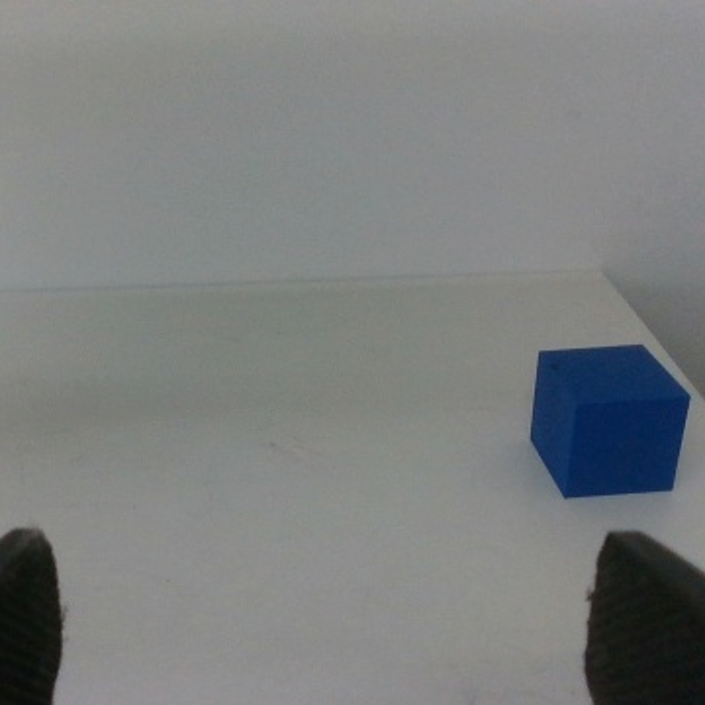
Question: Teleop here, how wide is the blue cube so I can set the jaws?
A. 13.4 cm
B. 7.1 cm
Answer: B. 7.1 cm

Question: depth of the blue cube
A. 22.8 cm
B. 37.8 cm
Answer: B. 37.8 cm

